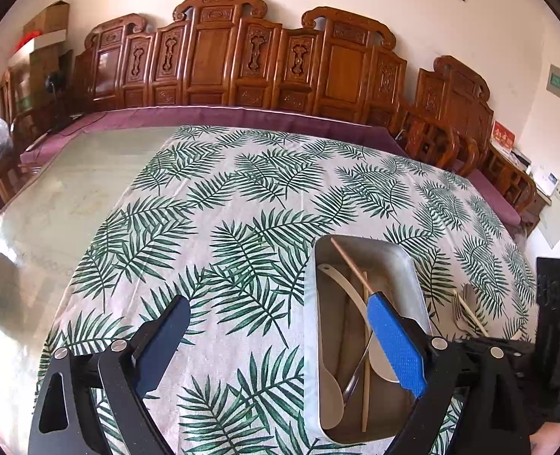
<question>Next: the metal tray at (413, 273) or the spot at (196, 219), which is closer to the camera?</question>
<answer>the metal tray at (413, 273)</answer>
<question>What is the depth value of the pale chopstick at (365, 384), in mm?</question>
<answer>~185 millimeters</answer>
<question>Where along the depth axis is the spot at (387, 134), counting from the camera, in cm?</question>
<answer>~107.1 centimeters</answer>
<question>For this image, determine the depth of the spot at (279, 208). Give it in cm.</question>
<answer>~36.1 centimeters</answer>
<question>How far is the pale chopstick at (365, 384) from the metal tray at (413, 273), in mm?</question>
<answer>~132 millimeters</answer>
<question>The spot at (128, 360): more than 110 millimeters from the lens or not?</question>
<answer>no</answer>
